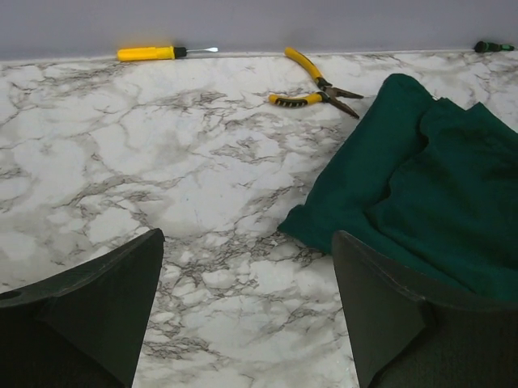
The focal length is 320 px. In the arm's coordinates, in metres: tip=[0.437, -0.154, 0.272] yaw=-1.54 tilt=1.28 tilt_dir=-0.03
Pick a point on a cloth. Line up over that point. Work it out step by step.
Cloth: at (419, 183)
Spot straight below the gripper: (216, 294)
Error right in the picture ≈ 0.258 m
Error up in the picture ≈ 0.139 m
Picture right, in the arm's axes = (cos(yaw), sin(yaw)) = (cos(-1.54), sin(-1.54)) = (0.031, -1.000)
Picture up, in the arm's axes = (-sin(yaw), cos(yaw)) = (1.000, 0.031)
Move = error right × picture right + error up × picture up = 0.258 × (0.031, -1.000) + 0.139 × (1.000, 0.031) = (0.147, -0.254) m
Goal = tip + move = (0.437, -0.154) + (0.147, -0.254) = (0.584, -0.408) m
Length of the move = √(0.147² + (-0.254)²) = 0.293 m
Lined up before the move (within 0.02 m)? 0.293 ≥ 0.02, so no
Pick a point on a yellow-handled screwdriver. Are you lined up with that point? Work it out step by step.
Yellow-handled screwdriver: at (142, 52)
Spot straight below the gripper: (216, 294)
Error right in the picture ≈ -0.127 m
Error up in the picture ≈ 0.337 m
Picture right, in the arm's axes = (cos(yaw), sin(yaw)) = (cos(-1.54), sin(-1.54)) = (0.031, -1.000)
Picture up, in the arm's axes = (-sin(yaw), cos(yaw)) = (1.000, 0.031)
Move = error right × picture right + error up × picture up = -0.127 × (0.031, -1.000) + 0.337 × (1.000, 0.031) = (0.333, 0.137) m
Goal = tip + move = (0.437, -0.154) + (0.333, 0.137) = (0.770, -0.017) m
Length of the move = √(0.333² + 0.137²) = 0.360 m
Lined up (within 0.02 m)? 0.360 ≥ 0.02, so no
